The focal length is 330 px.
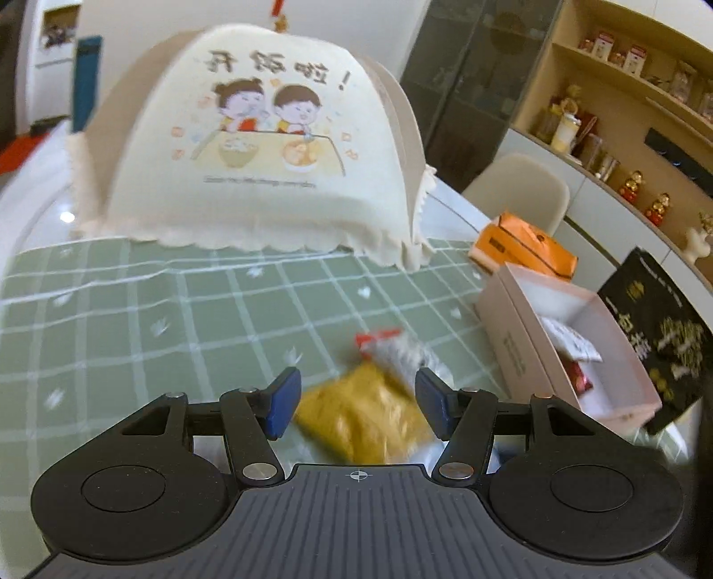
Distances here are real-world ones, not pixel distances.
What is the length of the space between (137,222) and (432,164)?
5.024ft

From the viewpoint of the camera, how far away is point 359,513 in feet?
0.162

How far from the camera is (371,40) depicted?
4.441ft

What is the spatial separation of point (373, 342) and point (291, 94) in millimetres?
282

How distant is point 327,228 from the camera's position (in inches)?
14.21

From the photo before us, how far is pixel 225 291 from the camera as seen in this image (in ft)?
0.906

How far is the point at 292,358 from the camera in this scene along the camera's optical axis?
0.249m

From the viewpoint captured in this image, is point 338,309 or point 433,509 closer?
point 433,509

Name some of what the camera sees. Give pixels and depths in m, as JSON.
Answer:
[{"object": "cream food cover", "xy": [263, 148], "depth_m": 0.317}, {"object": "open pink box", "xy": [512, 351], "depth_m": 0.300}, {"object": "blurred yellow snack bag", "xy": [366, 418], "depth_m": 0.203}, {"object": "white packet", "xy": [569, 343], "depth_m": 0.325}]

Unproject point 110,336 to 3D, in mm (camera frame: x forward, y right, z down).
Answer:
(202, -188, 31)

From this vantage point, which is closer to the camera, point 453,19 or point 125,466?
point 125,466

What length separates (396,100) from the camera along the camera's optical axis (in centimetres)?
56.0

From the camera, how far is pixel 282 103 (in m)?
0.317

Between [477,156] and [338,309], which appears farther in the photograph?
[477,156]

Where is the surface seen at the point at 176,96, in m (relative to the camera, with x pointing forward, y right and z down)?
(0.270, -0.192, -0.211)

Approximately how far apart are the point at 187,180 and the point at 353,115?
0.199 meters

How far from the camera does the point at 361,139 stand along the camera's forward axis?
35.4cm

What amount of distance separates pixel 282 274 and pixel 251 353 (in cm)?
9.9
